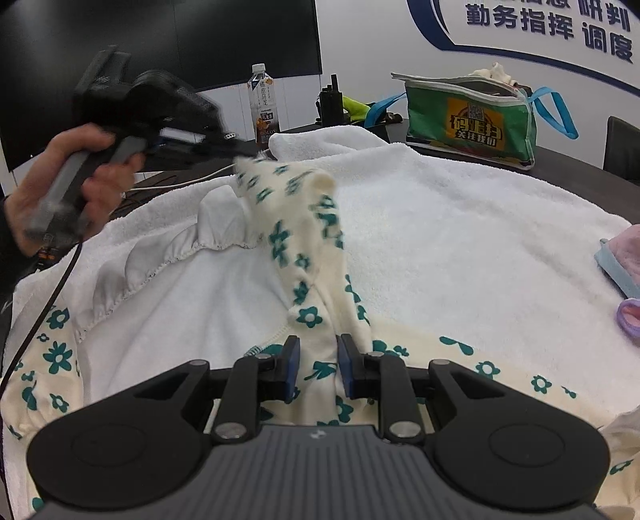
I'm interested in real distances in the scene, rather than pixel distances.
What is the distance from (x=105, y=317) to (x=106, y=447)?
0.217 m

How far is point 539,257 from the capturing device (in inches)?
8.95

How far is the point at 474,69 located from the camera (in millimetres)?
1763

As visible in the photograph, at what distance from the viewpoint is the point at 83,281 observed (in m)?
0.265

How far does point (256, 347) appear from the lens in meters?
0.172

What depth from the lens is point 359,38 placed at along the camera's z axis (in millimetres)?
2211

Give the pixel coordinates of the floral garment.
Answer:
(308, 256)

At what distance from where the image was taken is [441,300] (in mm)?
201

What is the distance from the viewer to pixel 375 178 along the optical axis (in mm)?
389

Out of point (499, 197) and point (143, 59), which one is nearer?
point (499, 197)

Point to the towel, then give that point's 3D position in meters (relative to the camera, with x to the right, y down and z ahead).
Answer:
[460,224], at (0.145, -0.049, 0.283)

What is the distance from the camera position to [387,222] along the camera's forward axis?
0.298 meters

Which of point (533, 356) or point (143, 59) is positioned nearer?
point (533, 356)

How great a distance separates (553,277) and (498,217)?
0.107m

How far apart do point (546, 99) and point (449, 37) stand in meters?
0.941

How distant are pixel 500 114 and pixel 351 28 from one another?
266.4 cm

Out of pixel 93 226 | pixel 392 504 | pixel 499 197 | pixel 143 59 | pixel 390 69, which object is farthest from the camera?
pixel 390 69

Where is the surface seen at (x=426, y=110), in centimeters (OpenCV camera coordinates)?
(21.8, -33.3, 52.2)

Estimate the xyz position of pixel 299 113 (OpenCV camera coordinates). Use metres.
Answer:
(-0.180, -1.343, 2.275)
